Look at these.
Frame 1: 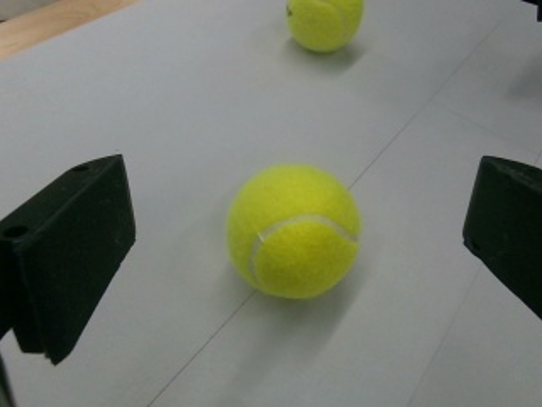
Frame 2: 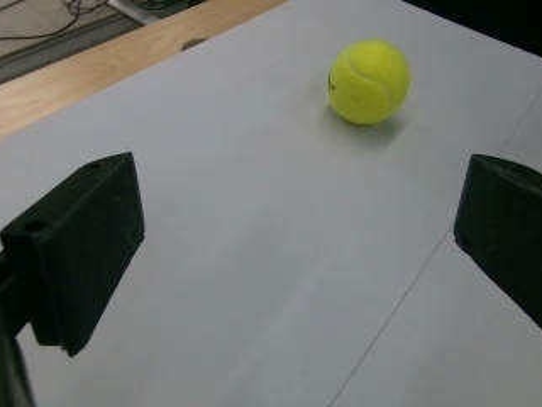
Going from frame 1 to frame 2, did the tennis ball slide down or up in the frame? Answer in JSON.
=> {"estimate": "up"}
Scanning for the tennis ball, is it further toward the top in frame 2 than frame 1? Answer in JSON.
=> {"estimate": "yes"}
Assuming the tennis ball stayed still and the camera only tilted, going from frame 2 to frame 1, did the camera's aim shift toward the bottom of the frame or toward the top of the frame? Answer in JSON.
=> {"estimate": "toward the top of the frame"}
